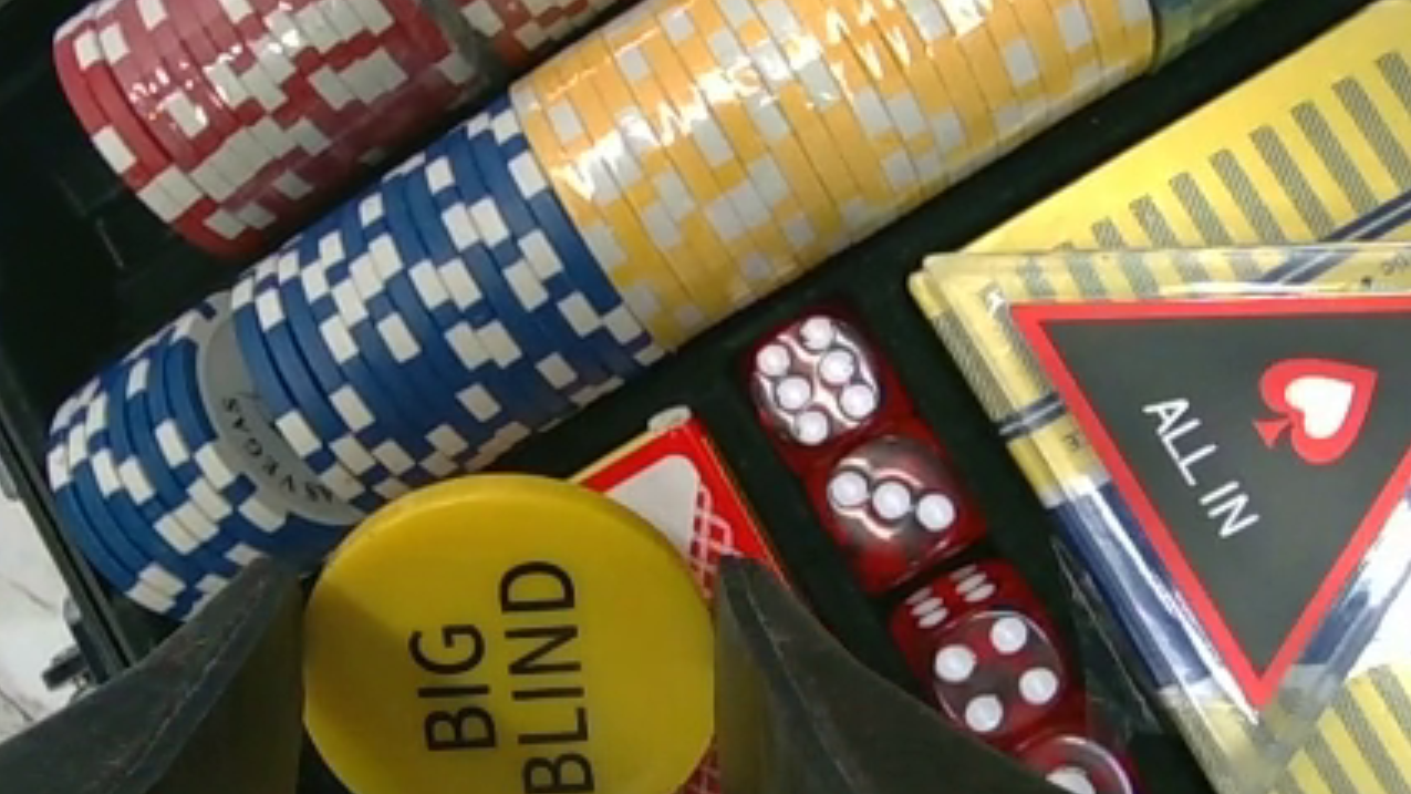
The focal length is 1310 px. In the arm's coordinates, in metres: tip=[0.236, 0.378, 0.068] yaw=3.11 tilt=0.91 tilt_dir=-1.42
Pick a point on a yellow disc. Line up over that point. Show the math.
Yellow disc: pixel (506, 629)
Going straight down, the gripper lands at: (516, 591)
Gap right in the image ≈ 0.000 m
Gap up in the image ≈ -0.004 m
Image right, in the arm's axes = (cos(yaw), sin(yaw)) = (cos(3.11), sin(3.11)) = (-1.000, 0.032)
Image up, in the arm's axes = (-sin(yaw), cos(yaw)) = (-0.032, -1.000)
Move = gap right × image right + gap up × image up = 0.000 × (-1.000, 0.032) + (-0.004) × (-0.032, -1.000) = (0.000, 0.004) m
Goal = tip + move = (0.236, 0.378) + (0.000, 0.004) = (0.236, 0.382) m
Distance to move = √(0.000² + 0.004²) = 0.004 m
Lined up before the move (within 0.02 m)? 0.004 < 0.02, so yes
